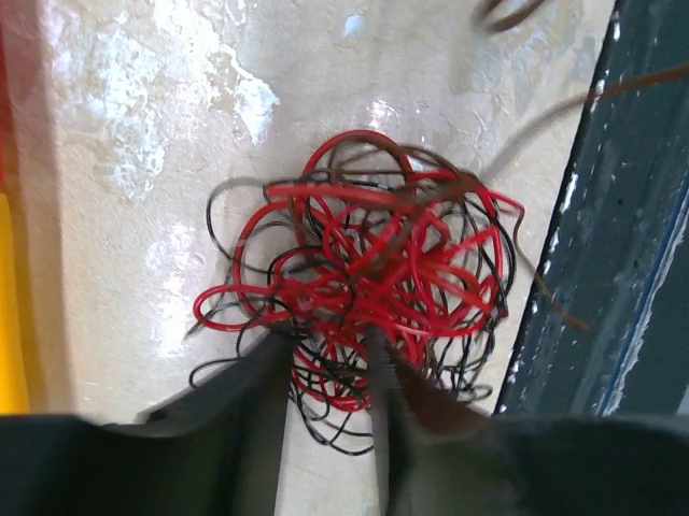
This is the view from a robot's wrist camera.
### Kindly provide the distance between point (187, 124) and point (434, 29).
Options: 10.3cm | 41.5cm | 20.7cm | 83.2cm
10.3cm

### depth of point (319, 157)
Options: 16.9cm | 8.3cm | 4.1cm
16.9cm

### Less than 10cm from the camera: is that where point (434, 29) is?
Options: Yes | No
No

